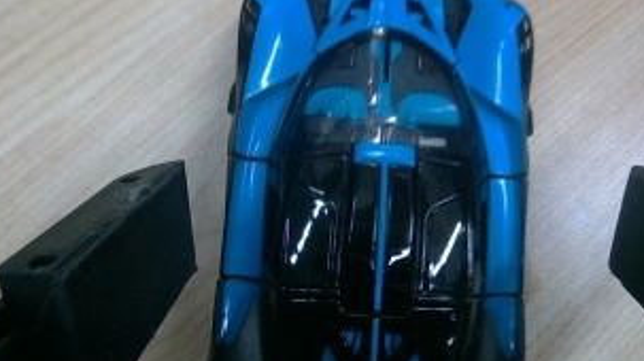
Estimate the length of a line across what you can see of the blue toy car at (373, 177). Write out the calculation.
Actual size ≈ 5.4 cm
Opposite edges: (229, 177), (525, 179)
Size in pixels = sqrt((525 - 229)^2 + (179 - 177)^2) = 296 px
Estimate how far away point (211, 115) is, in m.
0.124
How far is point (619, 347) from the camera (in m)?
0.116
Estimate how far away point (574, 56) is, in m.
0.131
